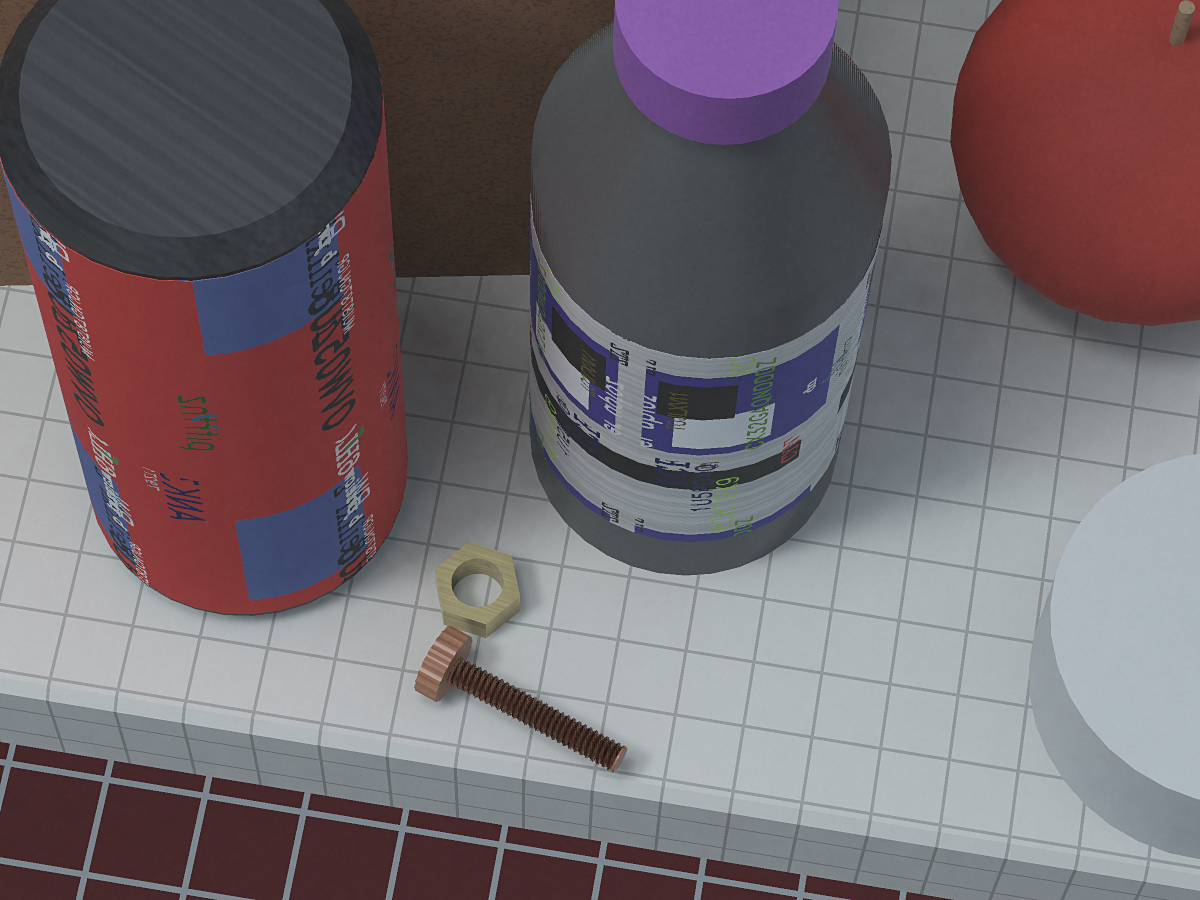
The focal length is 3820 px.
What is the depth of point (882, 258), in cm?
65.8
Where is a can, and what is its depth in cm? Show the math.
Pixel: (215, 284)
Edge pixels: (41, 315), (396, 291)
Size in pixels = sqrt((396 - 41)^2 + (315 - 291)^2) = 356 px
Actual size: about 5.2 cm
Distance = focal length * actual size / size in pixels = 3820 * 5.2 / 356 = 55.8 cm
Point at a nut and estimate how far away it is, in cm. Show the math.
Pixel: (477, 564)
Edge pixels: (468, 542), (487, 636)
Size in pixels = sqrt((487 - 468)^2 + (636 - 542)^2) = 96 px
Actual size: about 1.6 cm
Distance = focal length * actual size / size in pixels = 3820 * 1.6 / 96 = 63.7 cm
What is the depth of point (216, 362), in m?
0.535
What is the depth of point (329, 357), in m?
0.550
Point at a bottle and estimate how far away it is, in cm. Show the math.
Pixel: (700, 276)
Edge pixels: (530, 286), (869, 288)
Size in pixels = sqrt((869 - 530)^2 + (288 - 286)^2) = 339 px
Actual size: about 5.1 cm
Distance = focal length * actual size / size in pixels = 3820 * 5.1 / 339 = 57.5 cm
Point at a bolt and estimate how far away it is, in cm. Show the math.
Pixel: (509, 699)
Edge pixels: (427, 655), (621, 760)
Size in pixels = sqrt((621 - 427)^2 + (760 - 655)^2) = 221 px
Actual size: about 3.6 cm
Distance = focal length * actual size / size in pixels = 3820 * 3.6 / 221 = 62.2 cm
